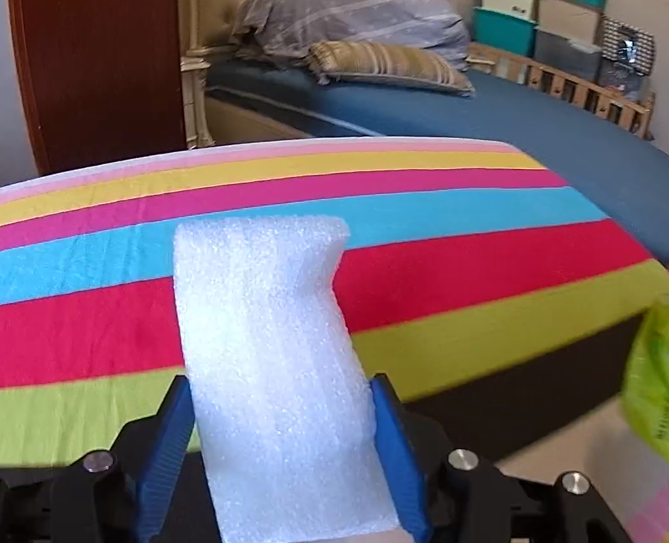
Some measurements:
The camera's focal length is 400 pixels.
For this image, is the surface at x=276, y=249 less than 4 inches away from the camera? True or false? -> false
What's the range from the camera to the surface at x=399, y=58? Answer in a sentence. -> I'd say 48.1 inches.
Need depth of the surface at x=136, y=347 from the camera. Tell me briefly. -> 7.0 inches, roughly.
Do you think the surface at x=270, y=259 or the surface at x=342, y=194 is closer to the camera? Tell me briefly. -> Should be the surface at x=270, y=259.
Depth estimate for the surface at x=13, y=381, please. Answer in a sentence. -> It's roughly 5.8 inches from the lens.
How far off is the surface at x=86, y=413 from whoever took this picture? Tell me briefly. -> Close to 5.6 inches.
